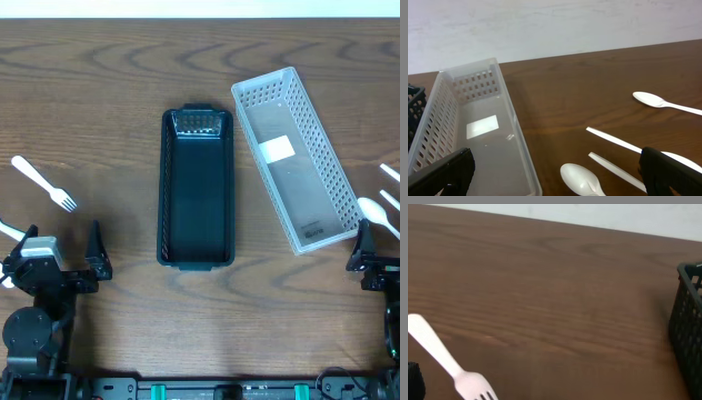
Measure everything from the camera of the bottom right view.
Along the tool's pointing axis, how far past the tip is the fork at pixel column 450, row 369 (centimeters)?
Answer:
Approx. 14.2 centimeters
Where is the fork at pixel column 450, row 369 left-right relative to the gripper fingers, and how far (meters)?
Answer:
Left by 0.102 meters
